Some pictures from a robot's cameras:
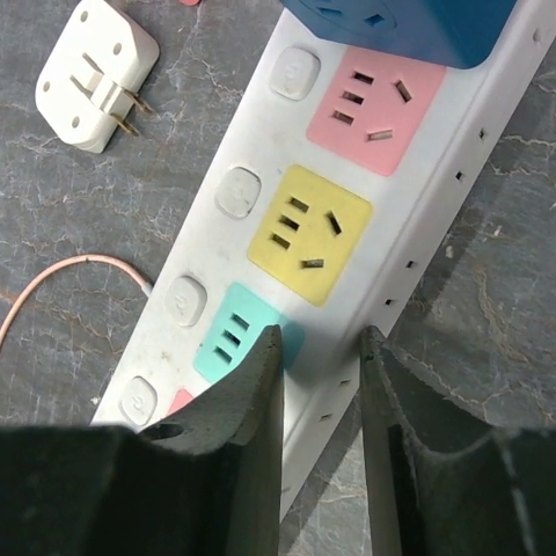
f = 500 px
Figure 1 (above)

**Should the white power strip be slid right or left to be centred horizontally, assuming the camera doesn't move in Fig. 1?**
right

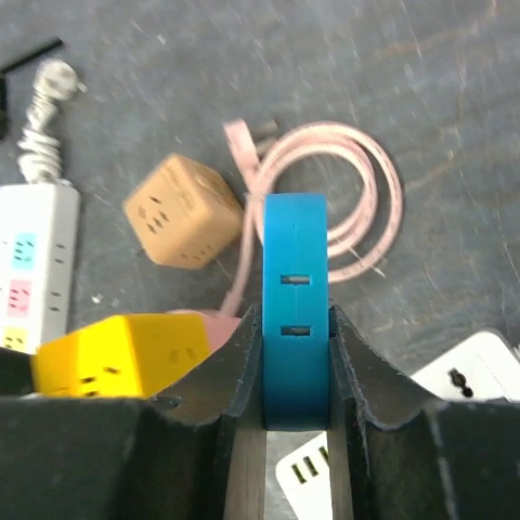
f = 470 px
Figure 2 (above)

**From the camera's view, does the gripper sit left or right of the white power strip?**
right

